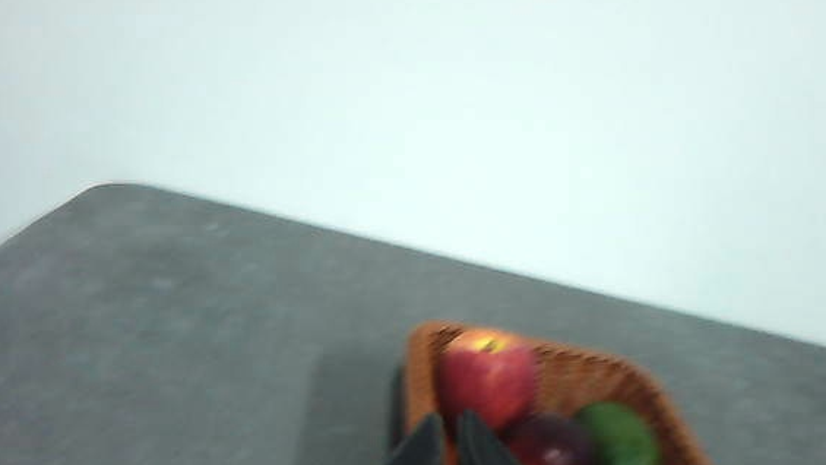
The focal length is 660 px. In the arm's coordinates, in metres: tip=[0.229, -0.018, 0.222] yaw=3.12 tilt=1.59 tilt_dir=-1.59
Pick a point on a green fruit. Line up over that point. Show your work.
Green fruit: at (623, 455)
Going straight down, the gripper lands: below the image
Gap right in the image ~ 0.146 m
Gap up in the image ~ 0.244 m
Image right, in the arm's axes = (cos(yaw), sin(yaw)) = (cos(3.12), sin(3.12)) = (-1.000, 0.022)
Image up, in the arm's axes = (-sin(yaw), cos(yaw)) = (-0.022, -1.000)
Move = gap right * image right + gap up * image up = 0.146 * (-1.000, 0.022) + 0.244 * (-0.022, -1.000) = (-0.151, -0.241) m
Goal = tip + move = (0.229, -0.018) + (-0.151, -0.241) = (0.078, -0.259) m
Distance to move = sqrt((-0.151)**2 + (-0.241)**2) = 0.284 m
Lined up before moving (within 0.02 m)? 0.284 >= 0.02, so no
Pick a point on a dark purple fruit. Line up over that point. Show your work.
Dark purple fruit: at (553, 455)
Going straight down, the gripper lands: below the image
Gap right in the image ~ 0.094 m
Gap up in the image ~ 0.219 m
Image right, in the arm's axes = (cos(yaw), sin(yaw)) = (cos(3.12), sin(3.12)) = (-1.000, 0.022)
Image up, in the arm's axes = (-sin(yaw), cos(yaw)) = (-0.022, -1.000)
Move = gap right * image right + gap up * image up = 0.094 * (-1.000, 0.022) + 0.219 * (-0.022, -1.000) = (-0.099, -0.217) m
Goal = tip + move = (0.229, -0.018) + (-0.099, -0.217) = (0.130, -0.235) m
Distance to move = sqrt((-0.099)**2 + (-0.217)**2) = 0.239 m
Lined up before moving (within 0.02 m)? 0.239 >= 0.02, so no
